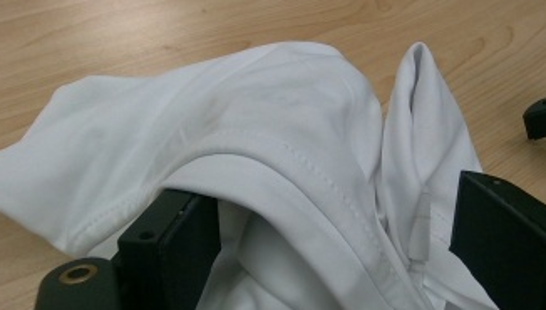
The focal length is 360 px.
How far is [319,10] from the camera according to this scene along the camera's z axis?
0.242 meters

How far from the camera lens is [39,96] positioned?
0.184m

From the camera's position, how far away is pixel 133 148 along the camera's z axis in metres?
0.136

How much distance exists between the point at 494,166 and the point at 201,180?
168mm

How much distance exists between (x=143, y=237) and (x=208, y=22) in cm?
18.1

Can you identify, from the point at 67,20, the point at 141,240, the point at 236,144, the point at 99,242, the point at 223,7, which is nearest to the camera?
the point at 141,240

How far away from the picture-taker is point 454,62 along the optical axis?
9.00 inches

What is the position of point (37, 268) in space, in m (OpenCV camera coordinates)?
(-0.086, 0.042, 0.139)

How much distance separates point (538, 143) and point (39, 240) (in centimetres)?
25.3

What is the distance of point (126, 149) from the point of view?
0.444 ft

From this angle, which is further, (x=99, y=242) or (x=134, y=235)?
(x=99, y=242)

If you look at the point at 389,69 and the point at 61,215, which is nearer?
the point at 61,215

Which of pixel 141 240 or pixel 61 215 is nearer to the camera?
pixel 141 240

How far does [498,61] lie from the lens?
0.770 ft

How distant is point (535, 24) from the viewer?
263mm

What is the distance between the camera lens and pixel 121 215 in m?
0.124

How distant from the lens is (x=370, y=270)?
88 mm

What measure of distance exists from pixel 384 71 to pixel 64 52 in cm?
17.6

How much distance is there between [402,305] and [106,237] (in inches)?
3.76

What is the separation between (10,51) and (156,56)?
2.74 inches

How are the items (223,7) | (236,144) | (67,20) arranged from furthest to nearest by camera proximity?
(223,7)
(67,20)
(236,144)

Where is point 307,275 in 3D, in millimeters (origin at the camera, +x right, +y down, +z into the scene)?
(9, 31, 93)

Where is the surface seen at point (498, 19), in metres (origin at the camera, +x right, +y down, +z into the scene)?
(0.168, -0.101, 0.261)
